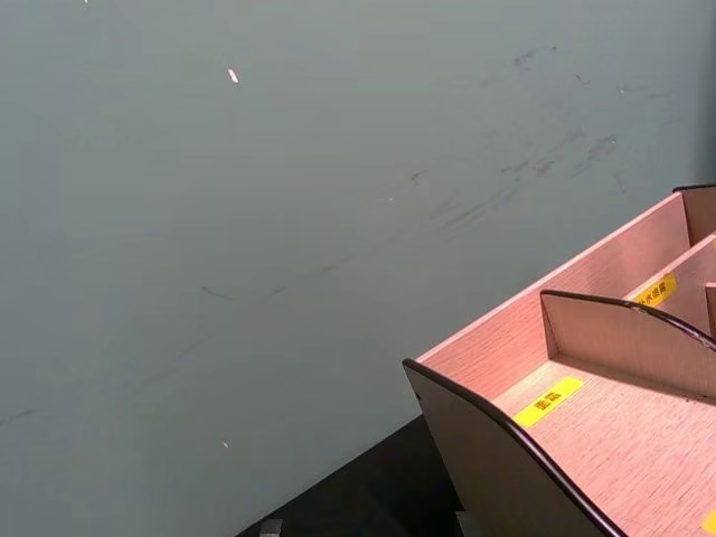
Looking at this photo, what's the depth of the point at [597, 148], in mm? Format: JSON

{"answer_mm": 477}

In three-dimensional space, how far apart are the point at [340, 487] and the point at [1, 379], in mm? Format: JSON

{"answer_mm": 279}

Report the depth value at the point at [178, 463]. Give it in mm. Format: JSON

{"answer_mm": 373}

